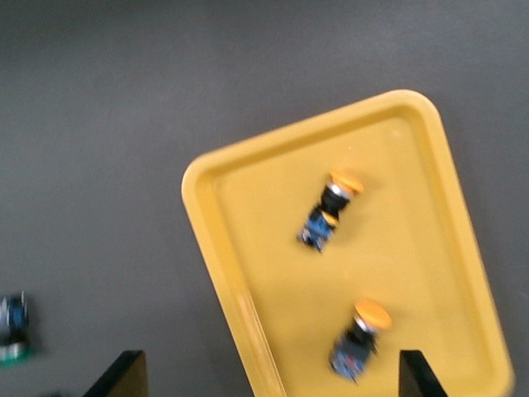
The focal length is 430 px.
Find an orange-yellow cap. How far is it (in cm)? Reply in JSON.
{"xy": [370, 311], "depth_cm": 45.1}
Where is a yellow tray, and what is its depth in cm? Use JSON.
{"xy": [402, 248], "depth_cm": 45.1}
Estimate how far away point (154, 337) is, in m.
0.50
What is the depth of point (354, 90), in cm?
43.5
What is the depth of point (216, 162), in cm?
43.0
